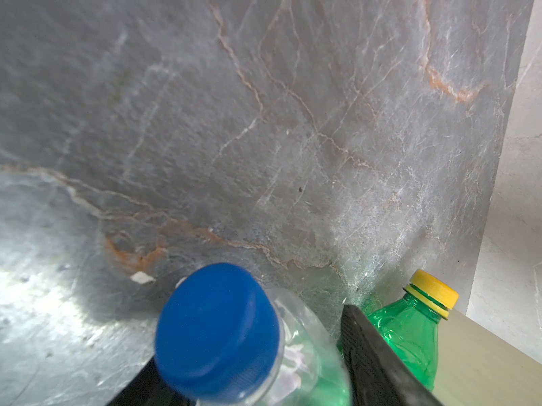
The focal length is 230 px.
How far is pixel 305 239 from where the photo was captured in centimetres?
11.7

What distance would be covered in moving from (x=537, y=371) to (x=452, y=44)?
26.2 centimetres

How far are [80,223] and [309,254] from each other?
9.7 centimetres

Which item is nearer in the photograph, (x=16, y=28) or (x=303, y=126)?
(x=16, y=28)

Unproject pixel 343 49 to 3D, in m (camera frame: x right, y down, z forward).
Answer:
(0.028, -0.055, 0.085)

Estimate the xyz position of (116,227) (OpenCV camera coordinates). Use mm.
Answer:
(-46, 7, 70)

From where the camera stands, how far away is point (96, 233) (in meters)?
0.068

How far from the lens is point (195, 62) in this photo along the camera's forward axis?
6.3 centimetres

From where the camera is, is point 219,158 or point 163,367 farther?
point 219,158

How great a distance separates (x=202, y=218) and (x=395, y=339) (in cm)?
16.0

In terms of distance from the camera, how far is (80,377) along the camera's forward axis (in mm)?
84

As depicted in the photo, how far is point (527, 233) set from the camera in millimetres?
306

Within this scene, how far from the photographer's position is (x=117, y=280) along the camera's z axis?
0.076 metres

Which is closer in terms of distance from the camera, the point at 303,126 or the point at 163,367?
the point at 163,367

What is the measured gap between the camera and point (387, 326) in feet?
0.551

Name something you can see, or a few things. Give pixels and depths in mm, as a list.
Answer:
- blue cap [218, 330]: 58 mm
- green bottle [408, 326]: 160 mm

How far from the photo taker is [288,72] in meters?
0.078

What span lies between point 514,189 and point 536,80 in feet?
0.460
